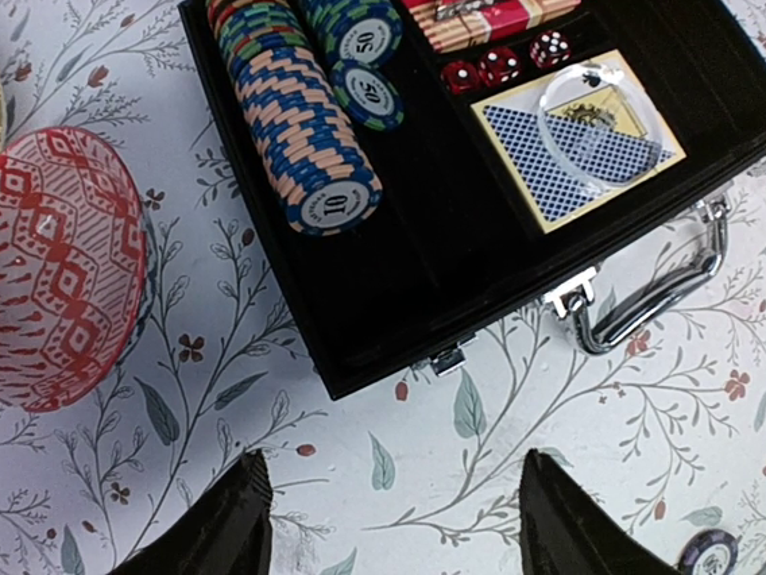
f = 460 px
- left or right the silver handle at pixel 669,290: right
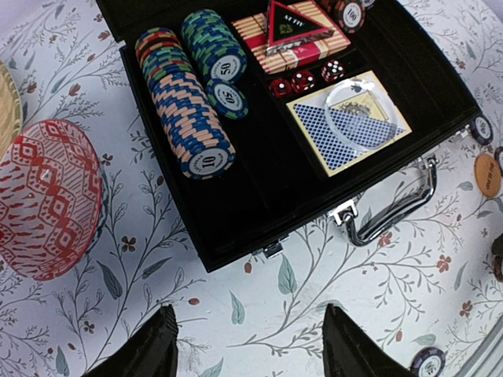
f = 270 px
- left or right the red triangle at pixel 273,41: right
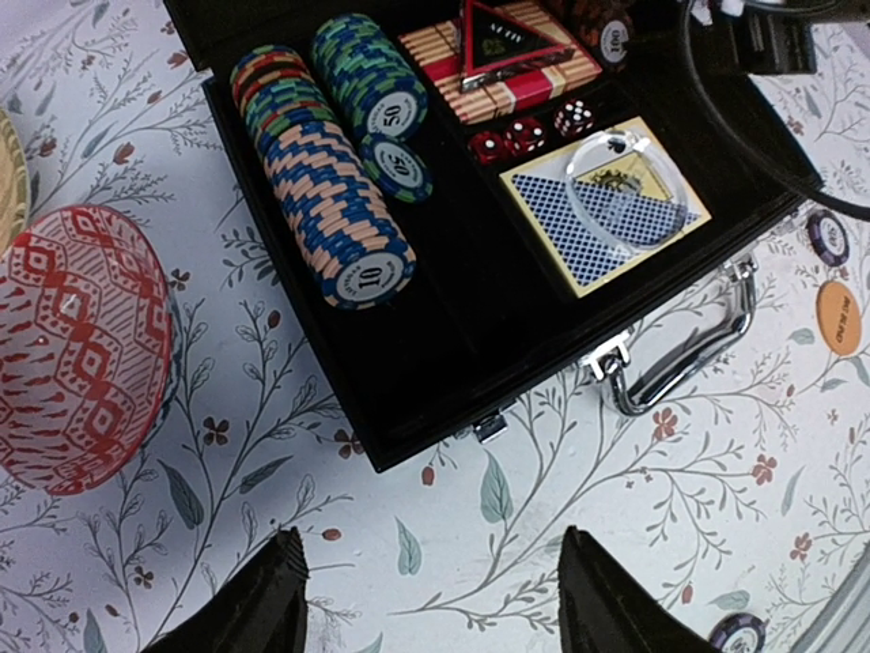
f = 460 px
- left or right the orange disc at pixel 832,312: right
